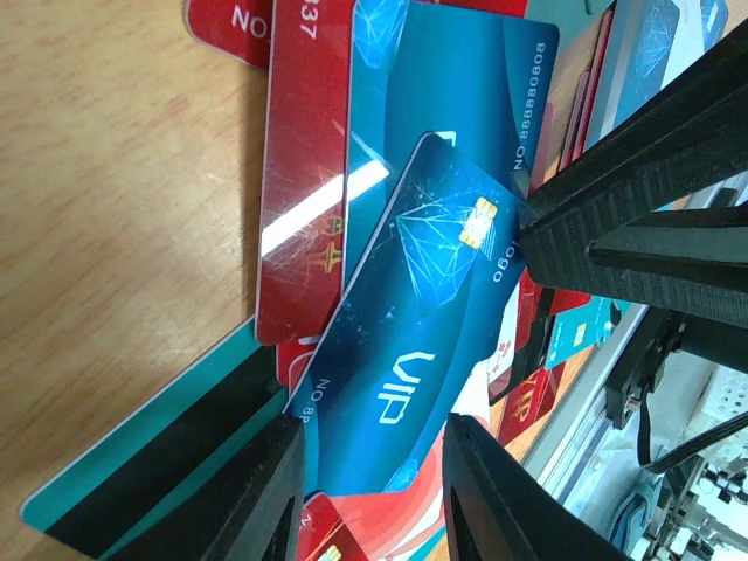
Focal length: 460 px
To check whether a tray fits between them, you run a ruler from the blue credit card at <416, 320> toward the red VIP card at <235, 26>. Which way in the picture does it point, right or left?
left
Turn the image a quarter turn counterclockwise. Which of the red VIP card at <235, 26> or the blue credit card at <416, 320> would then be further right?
the blue credit card
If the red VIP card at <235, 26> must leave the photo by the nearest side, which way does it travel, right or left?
left
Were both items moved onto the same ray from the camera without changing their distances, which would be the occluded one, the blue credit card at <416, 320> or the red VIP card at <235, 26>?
the blue credit card
